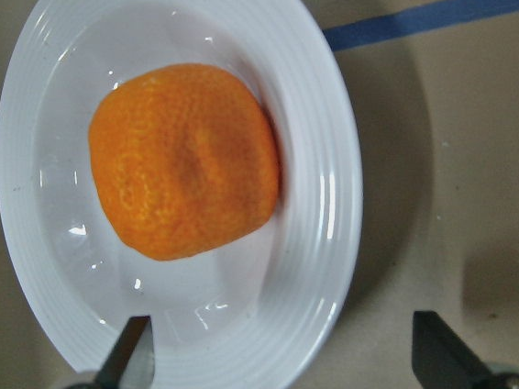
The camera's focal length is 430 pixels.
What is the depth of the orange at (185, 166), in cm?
14.9
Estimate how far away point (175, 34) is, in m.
0.20
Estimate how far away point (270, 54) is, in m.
0.16
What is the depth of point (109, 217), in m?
0.15
